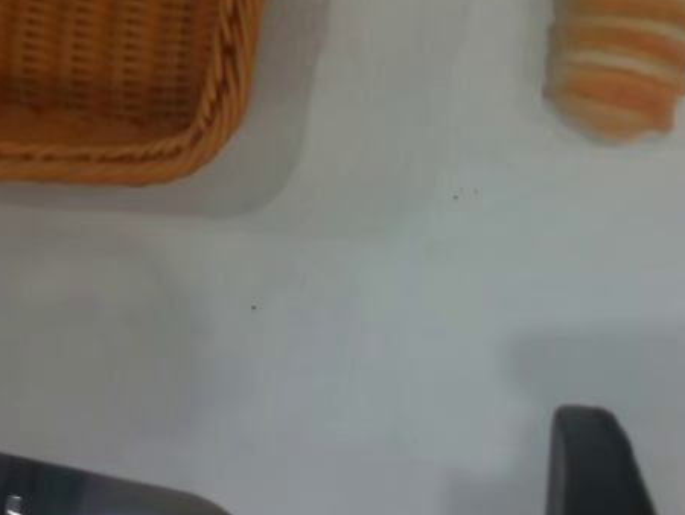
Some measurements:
Along the camera's viewing axis, the spot at pixel <571, 61> is 37.6 centimeters out.
As the crow flies, the spot at pixel <571, 61> to the spot at pixel <602, 148> is 4.9 centimeters.
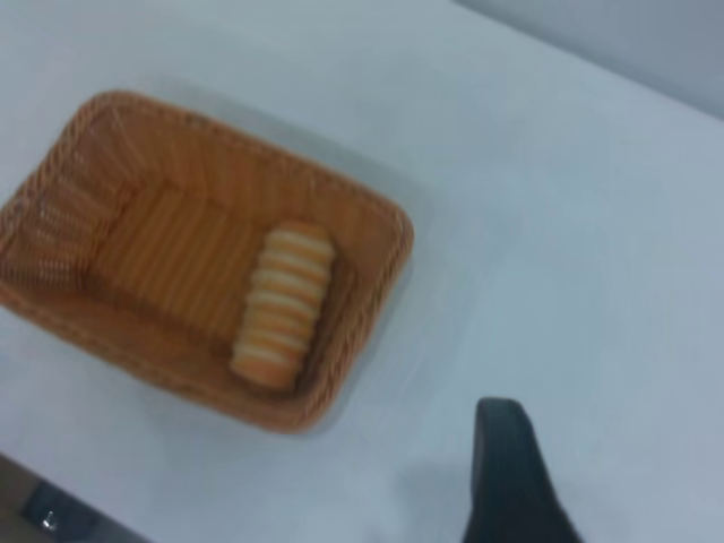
Along the camera's viewing axis, the spot at pixel <536, 210> is 62.3 centimeters out.
As the crow flies, the spot at pixel <536, 210> to the spot at pixel <716, 293> is 16.7 centimeters.
